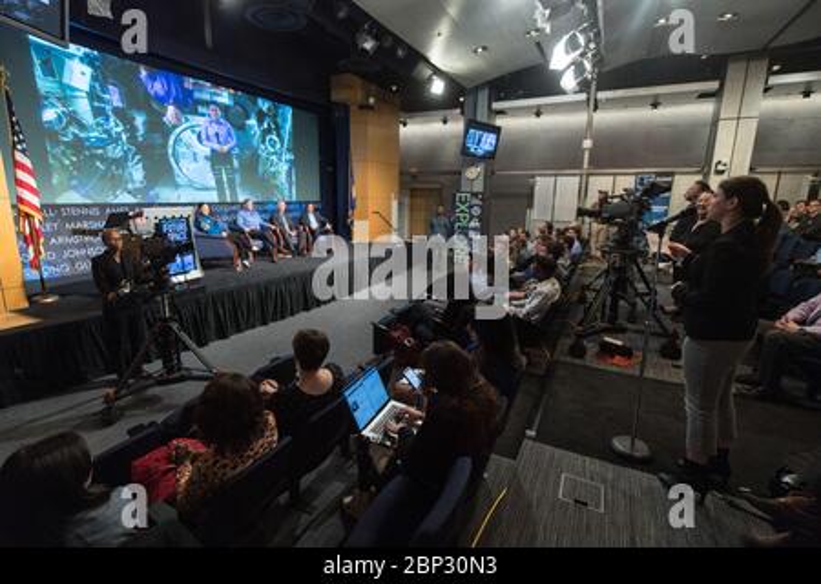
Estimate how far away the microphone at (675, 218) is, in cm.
228.3
